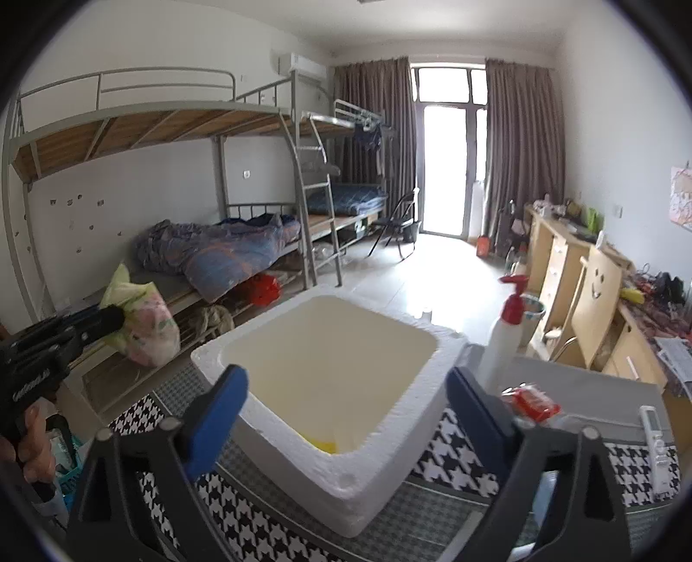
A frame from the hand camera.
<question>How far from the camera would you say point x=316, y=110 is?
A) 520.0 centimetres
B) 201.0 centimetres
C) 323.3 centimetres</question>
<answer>C)</answer>
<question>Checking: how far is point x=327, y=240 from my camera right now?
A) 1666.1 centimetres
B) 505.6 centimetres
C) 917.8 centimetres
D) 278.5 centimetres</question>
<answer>D)</answer>
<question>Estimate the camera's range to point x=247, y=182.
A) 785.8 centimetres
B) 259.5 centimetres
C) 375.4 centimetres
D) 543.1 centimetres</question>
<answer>B)</answer>
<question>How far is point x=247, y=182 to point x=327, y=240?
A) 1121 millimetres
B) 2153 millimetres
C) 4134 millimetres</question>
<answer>A)</answer>
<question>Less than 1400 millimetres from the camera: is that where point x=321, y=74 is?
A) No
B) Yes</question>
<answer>A)</answer>
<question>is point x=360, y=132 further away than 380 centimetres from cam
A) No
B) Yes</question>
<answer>A)</answer>
